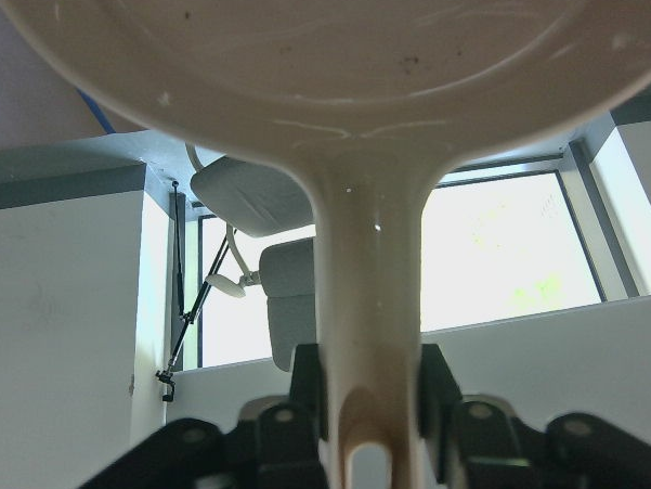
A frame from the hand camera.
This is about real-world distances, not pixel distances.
From the spot at (584, 475) to the spot at (306, 107) it is 14.0 centimeters.
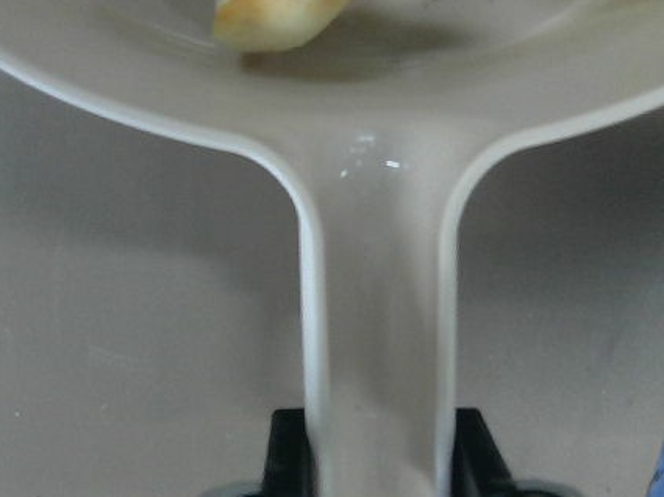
From the spot at (364, 139) to the spot at (456, 83) it is 4.0 centimeters.
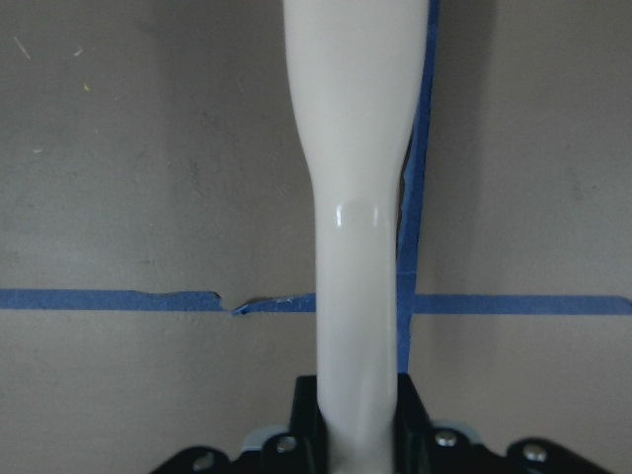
From the spot at (377, 442) to the spot at (118, 213) it is 13.9 centimeters.
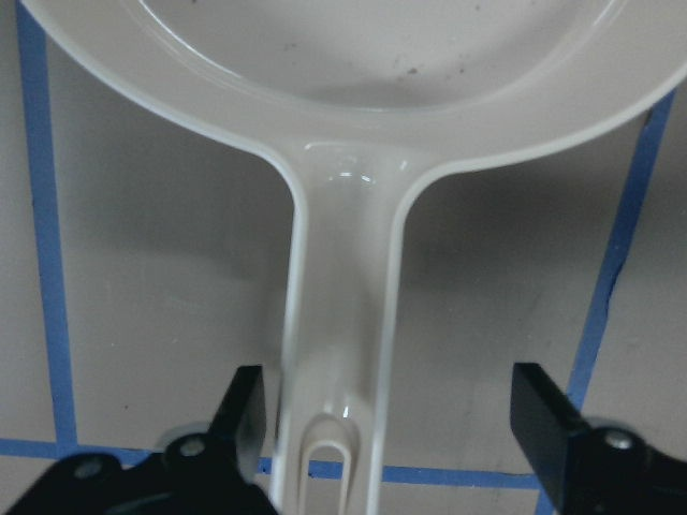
From the spot at (11, 249) to the spot at (646, 429) it is 30.0 centimeters.
